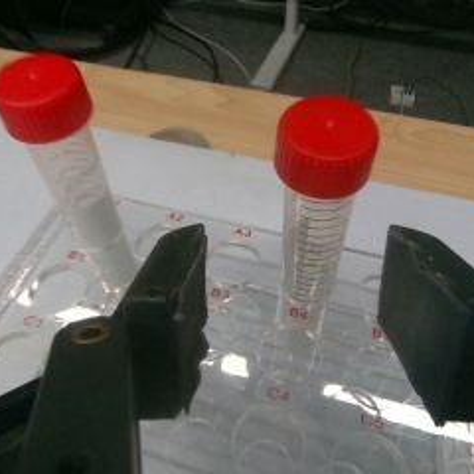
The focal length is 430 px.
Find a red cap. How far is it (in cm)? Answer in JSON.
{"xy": [38, 89], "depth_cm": 9.5}
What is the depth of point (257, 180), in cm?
25.6
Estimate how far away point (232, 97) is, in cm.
34.0
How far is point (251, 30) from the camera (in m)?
1.606
